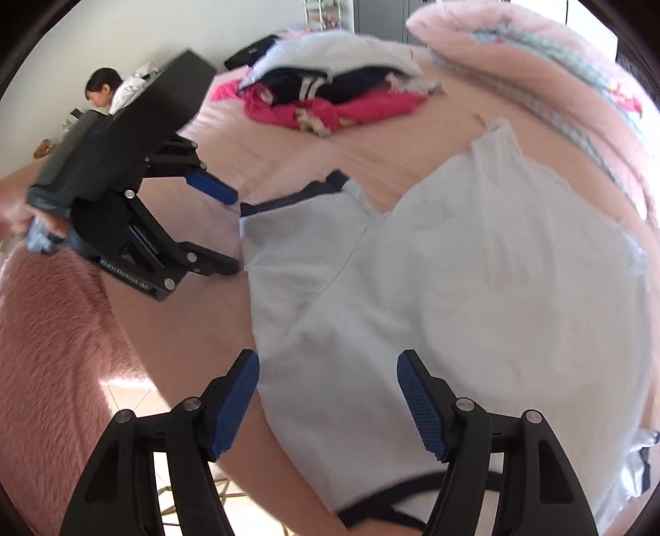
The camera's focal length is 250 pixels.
farther item, the point at (298, 485) vs the point at (493, 238) ... The point at (493, 238)
camera range to the point at (354, 360) ... 14 centimeters
the point at (219, 106) depth from viewpoint ... 34 centimeters
range to the point at (343, 442) ... 12 centimeters
depth reading for the point at (318, 436) ... 12 centimeters
